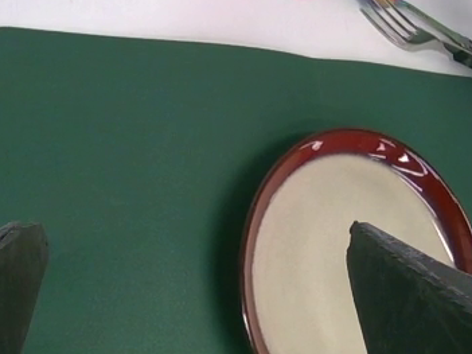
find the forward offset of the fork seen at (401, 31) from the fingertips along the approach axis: Roughly 11.3 inches
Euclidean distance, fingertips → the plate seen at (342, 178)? Roughly 8.9 inches
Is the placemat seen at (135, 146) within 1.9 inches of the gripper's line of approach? No
